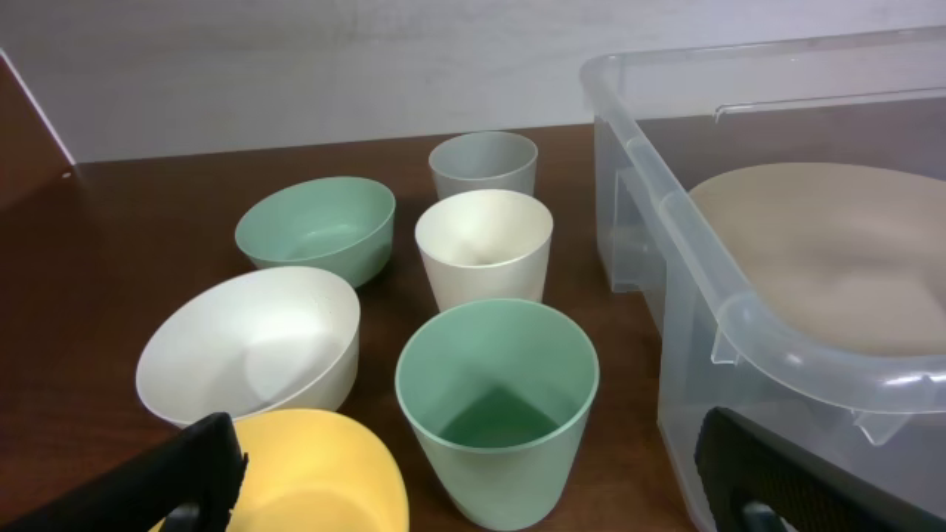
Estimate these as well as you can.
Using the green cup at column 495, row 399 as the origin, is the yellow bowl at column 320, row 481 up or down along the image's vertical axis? Down.
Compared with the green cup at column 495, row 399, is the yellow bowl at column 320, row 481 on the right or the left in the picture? Left.
